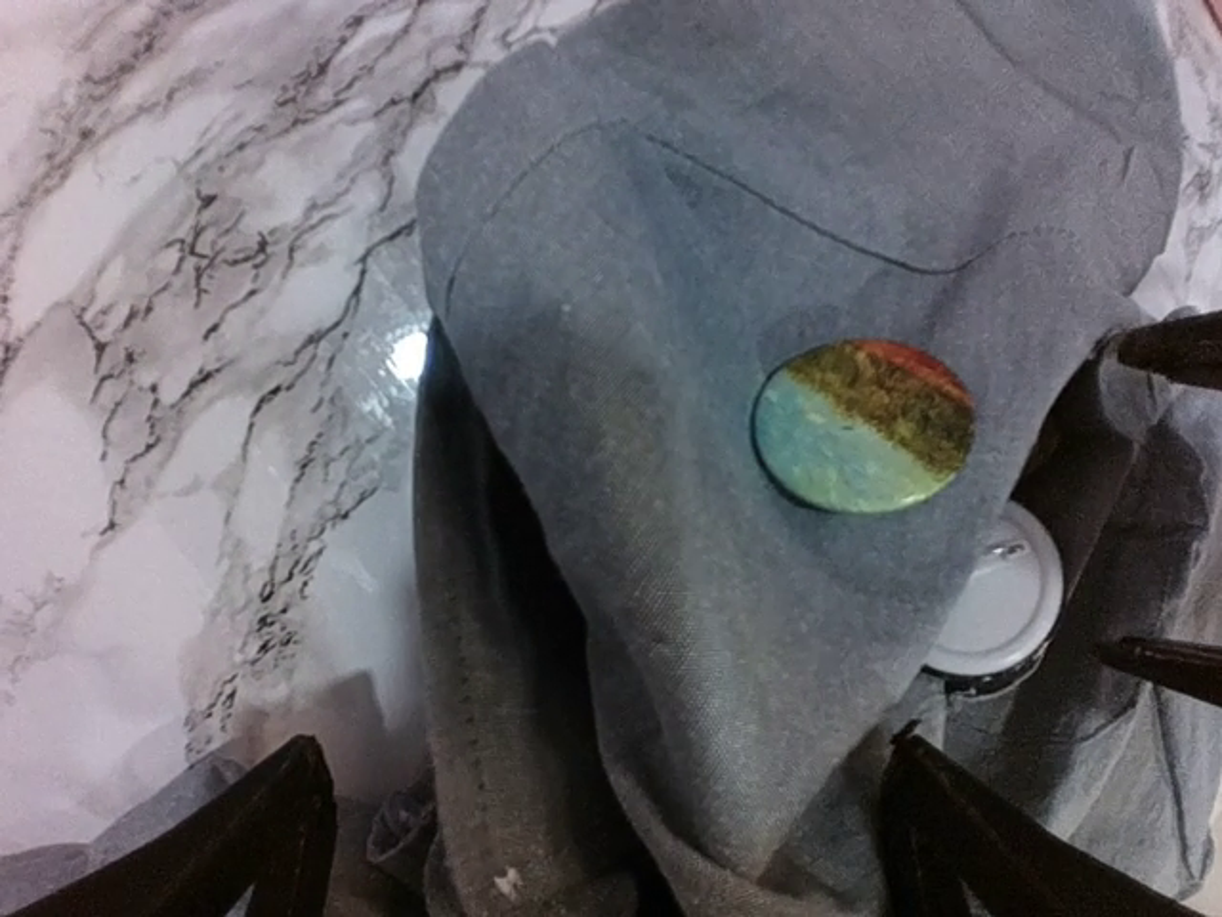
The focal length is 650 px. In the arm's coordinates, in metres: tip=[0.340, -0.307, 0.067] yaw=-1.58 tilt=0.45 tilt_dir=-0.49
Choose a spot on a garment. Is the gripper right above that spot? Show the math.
Garment: pixel (690, 195)
Going straight down, the gripper lands at: (607, 785)
Error right in the picture ≈ 0.028 m
Error up in the picture ≈ 0.107 m
Picture right, in the arm's axes = (cos(yaw), sin(yaw)) = (cos(-1.58), sin(-1.58)) = (-0.009, -1.000)
Picture up, in the arm's axes = (-sin(yaw), cos(yaw)) = (1.000, -0.009)
Move = error right × picture right + error up × picture up = 0.028 × (-0.009, -1.000) + 0.107 × (1.000, -0.009) = (0.107, -0.029) m
Target = tip + move = (0.340, -0.307) + (0.107, -0.029) = (0.447, -0.336) m
Distance to move = √(0.107² + (-0.029)²) = 0.111 m
Lined up (within 0.02 m)? 0.111 ≥ 0.02, so no
